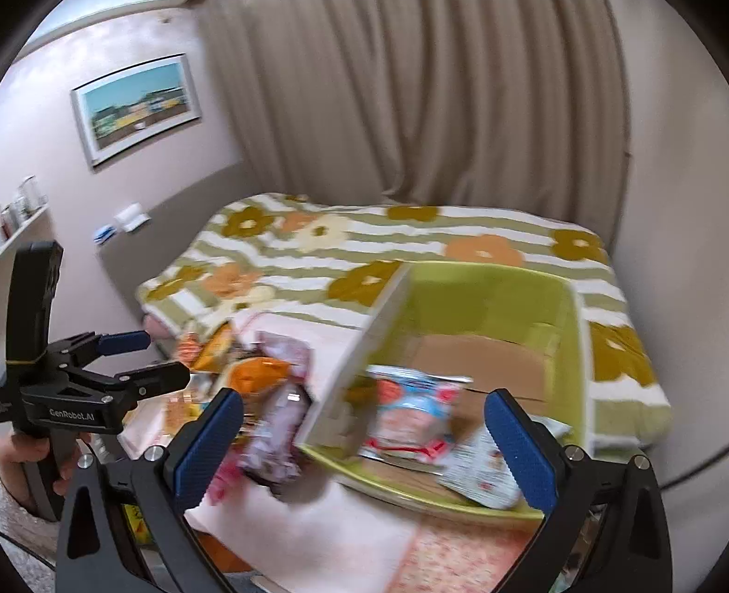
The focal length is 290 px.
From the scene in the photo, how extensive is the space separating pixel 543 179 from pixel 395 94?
2.579 feet

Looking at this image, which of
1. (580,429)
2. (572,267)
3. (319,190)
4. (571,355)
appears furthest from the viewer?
(319,190)

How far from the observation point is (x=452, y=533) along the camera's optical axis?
0.216 metres

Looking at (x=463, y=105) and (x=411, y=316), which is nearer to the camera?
(x=411, y=316)

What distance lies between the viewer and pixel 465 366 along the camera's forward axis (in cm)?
39.4

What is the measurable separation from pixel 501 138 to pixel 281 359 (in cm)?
126.7

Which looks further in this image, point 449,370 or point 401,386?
point 449,370

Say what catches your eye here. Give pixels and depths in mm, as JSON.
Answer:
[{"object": "green cardboard box", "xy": [571, 328], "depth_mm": 288}, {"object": "striped flower blanket", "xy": [362, 244], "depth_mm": 1140}, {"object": "grey-white patterned bag", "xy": [483, 472], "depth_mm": 216}, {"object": "red-and-blue snack bag", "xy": [411, 411], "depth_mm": 275}]

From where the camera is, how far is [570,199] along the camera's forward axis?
3.503 ft

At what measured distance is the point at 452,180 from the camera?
1.307m

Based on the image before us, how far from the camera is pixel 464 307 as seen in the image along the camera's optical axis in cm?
41.6

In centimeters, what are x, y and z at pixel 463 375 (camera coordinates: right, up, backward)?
(14.3, -11.2, -38.4)

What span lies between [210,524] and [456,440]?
0.353m

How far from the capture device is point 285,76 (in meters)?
1.161

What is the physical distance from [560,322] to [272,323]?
1.770 feet

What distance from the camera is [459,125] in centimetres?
108.5

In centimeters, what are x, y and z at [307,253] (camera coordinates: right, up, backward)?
(-23.7, 17.9, -116.5)

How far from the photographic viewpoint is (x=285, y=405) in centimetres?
27.7
